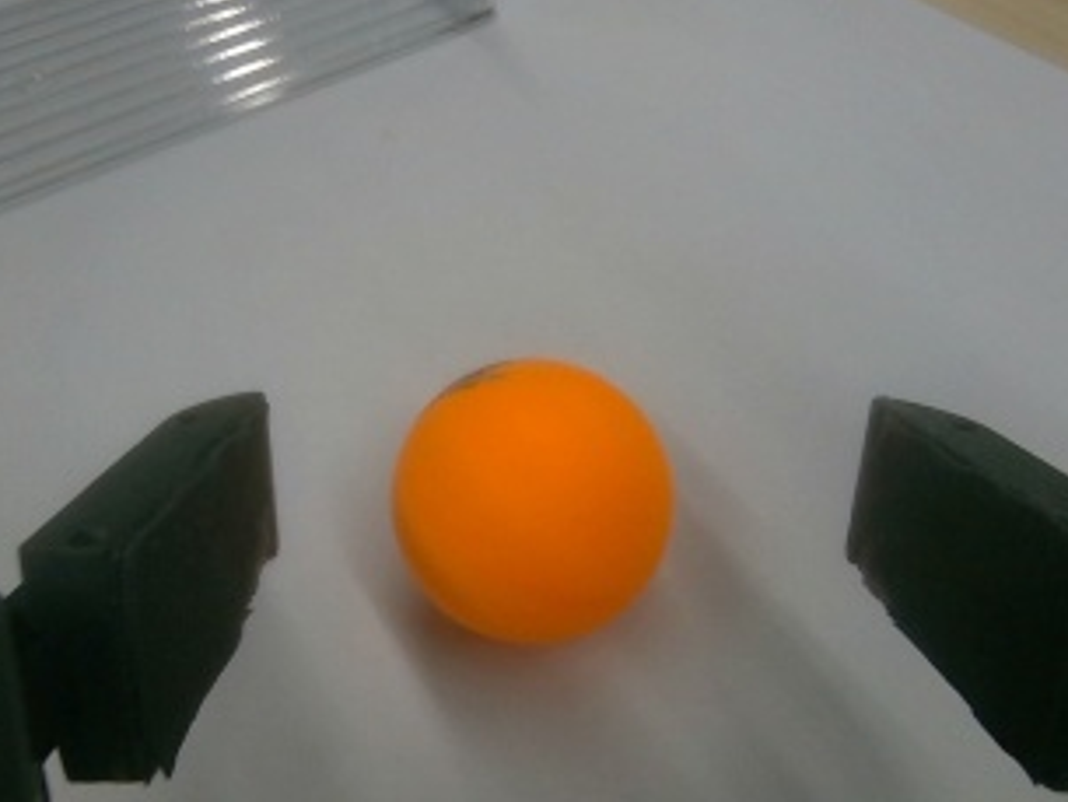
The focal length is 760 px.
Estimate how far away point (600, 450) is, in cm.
9.9
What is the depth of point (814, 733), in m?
0.114
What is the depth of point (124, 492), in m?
0.070
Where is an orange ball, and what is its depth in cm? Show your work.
Pixel: (534, 499)
Endpoints: (471, 376), (598, 629)
Size in the image = sqrt((598 - 471)^2 + (629 - 376)^2) = 283 px
True size ≈ 4.0 cm
Depth = focal length * true size / size in the image = 760 * 4.0 / 283 = 10.7 cm
